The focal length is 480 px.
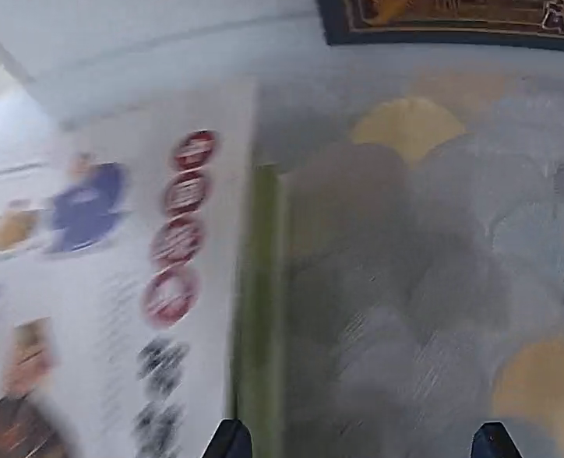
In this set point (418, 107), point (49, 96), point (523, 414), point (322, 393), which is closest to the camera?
point (523, 414)

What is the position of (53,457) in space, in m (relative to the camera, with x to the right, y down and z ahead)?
(-0.081, 0.073, 0.138)

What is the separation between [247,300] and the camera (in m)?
0.162

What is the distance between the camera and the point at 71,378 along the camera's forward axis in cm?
15.0

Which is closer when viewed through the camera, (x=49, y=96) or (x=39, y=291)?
(x=39, y=291)

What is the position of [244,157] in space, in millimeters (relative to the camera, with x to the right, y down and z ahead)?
(-14, -27, 178)

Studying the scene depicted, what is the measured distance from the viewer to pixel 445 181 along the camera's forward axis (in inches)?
8.43

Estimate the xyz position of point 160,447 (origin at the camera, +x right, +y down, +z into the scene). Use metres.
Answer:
(-0.039, 0.064, 0.132)

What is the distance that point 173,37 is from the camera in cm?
33.6

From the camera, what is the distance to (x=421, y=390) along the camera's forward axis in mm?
170

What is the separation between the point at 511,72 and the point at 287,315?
18.0 cm

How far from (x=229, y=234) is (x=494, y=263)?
10.9 centimetres

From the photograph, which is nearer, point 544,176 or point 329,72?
point 544,176

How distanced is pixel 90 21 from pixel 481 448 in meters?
0.367

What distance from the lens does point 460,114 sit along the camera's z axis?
232mm

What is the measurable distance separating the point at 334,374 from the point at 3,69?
39.9 centimetres

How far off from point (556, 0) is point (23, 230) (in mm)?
283

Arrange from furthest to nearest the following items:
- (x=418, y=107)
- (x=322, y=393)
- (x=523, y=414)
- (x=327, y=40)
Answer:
(x=327, y=40) → (x=418, y=107) → (x=322, y=393) → (x=523, y=414)

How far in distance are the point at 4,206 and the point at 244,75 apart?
6.39 inches

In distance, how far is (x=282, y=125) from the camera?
26.0cm

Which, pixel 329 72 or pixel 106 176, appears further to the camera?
pixel 329 72

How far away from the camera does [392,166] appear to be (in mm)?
226

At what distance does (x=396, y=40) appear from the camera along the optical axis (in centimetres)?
26.5
